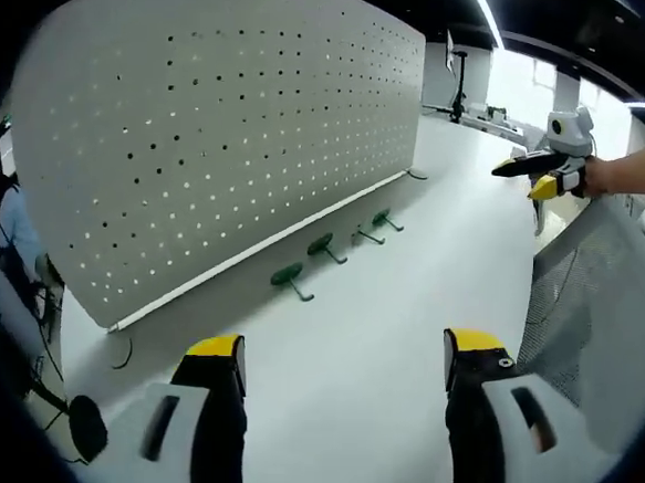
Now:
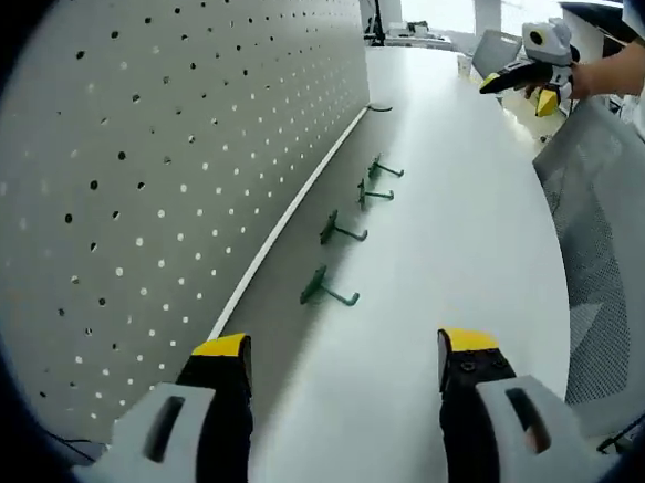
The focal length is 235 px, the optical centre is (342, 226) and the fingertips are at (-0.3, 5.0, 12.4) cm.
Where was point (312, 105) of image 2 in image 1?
[348, 152]
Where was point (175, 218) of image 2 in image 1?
[194, 193]
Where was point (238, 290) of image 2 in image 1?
[222, 265]
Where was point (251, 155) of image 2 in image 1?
[267, 175]
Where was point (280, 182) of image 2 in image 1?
[285, 206]
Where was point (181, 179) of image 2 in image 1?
[209, 171]
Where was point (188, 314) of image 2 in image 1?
[174, 260]
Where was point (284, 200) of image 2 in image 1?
[285, 221]
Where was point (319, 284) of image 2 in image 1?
[290, 278]
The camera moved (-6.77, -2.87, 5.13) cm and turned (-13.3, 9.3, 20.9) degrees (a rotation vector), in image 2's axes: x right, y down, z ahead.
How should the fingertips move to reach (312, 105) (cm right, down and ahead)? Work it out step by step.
In image 1: (348, 152)
Lens distortion: noticeable, but triangulation still works here
Corrected for the turn = (348, 152) rotated by (13.3, -9.3, -20.9) degrees = (268, 96)
Disparity in x = 268 − 312 = -44 px
Pixels from centre = 268 − 342 = -74 px
Depth = (focal length × move right − pixels from centre × move ahead) ÷ disparity = (235 × (-6.77) − (-74) × 5.13) ÷ (-44) = (-1590.95 − (-379.62)) ÷ (-44) = -1211.33 ÷ (-44) = 27.5 cm
Right of the camera ≈ -3.9 cm
Down from the camera ≈ -15.8 cm
Offset = (right, down, depth) − fingertips = (-3.9, -15.8, 27.5) − (-0.3, 5.0, 12.4) = (-3.6, -20.8, 15.1) cm
Between the fingers? no
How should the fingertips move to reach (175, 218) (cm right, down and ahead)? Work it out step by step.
In image 1: (194, 193)
Lens distortion: too large to triangulate
Estimated depth ≈ 14.0 cm
Right of the camera ≈ -12.3 cm
Down from the camera ≈ -0.6 cm
Offset = (right, down, depth) − fingertips = (-12.3, -0.6, 14.0) − (-0.3, 5.0, 12.4) = (-12.0, -5.6, 1.6) cm
Between the fingers? no
